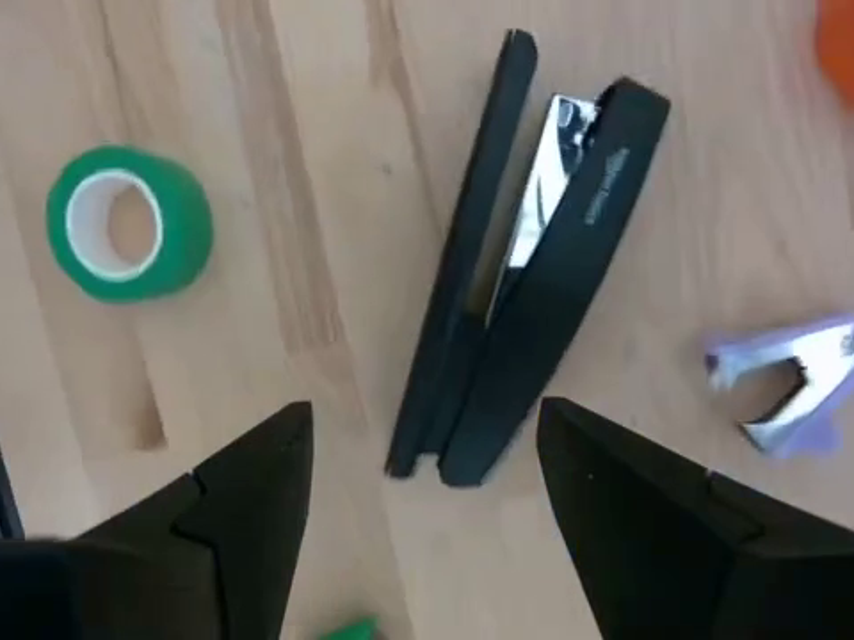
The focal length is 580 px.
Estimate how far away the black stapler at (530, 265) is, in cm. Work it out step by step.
True span ≈ 13.8 cm
Opposite edges: (467, 484), (579, 100)
Span in the image = √((579 - 467)² + (484 - 100)²) = 400 px
Distance = focal length · true span / span in the image = 580 · 13.8 / 400 = 20.0 cm
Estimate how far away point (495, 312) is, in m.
0.198
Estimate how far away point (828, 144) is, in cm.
19.7
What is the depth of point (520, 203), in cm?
19.7
